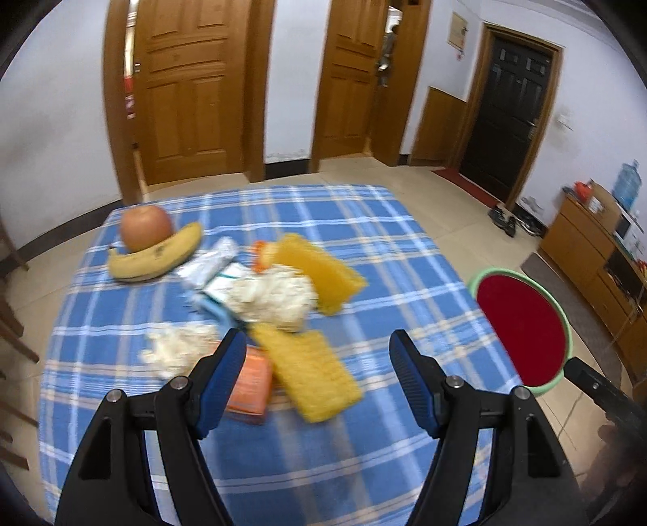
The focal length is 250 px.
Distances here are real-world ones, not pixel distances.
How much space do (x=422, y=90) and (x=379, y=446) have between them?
8.288 ft

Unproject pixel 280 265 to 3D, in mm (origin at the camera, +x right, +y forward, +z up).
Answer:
(-31, 188, 2)

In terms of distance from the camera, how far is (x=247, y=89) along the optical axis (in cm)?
123.6

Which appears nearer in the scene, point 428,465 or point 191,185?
point 428,465

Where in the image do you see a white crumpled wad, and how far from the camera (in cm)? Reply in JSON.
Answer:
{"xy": [275, 295], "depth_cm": 17.5}

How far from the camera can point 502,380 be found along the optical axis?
202mm

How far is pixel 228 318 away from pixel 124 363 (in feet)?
0.404

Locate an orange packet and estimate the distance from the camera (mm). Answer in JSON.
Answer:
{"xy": [251, 380], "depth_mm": 148}

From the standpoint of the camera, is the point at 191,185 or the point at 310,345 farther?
the point at 191,185

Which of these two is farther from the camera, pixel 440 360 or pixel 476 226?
pixel 476 226

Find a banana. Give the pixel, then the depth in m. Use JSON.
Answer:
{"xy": [158, 254], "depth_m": 0.237}

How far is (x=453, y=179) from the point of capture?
2304mm

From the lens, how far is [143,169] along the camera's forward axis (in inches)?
54.82

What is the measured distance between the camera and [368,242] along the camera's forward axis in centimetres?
34.1

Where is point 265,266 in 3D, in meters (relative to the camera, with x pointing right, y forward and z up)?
(-0.053, 0.236, 0.001)

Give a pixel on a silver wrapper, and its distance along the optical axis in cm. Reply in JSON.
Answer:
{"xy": [210, 263], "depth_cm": 24.1}

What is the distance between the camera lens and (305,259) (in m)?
0.199

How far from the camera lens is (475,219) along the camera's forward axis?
1.694 meters

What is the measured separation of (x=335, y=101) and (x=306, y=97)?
51.8cm

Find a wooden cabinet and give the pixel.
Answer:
[586,247]

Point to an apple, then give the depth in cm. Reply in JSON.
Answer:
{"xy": [146, 226], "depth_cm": 24.0}

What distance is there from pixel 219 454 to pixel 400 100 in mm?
2459

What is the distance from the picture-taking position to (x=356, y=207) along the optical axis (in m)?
0.404
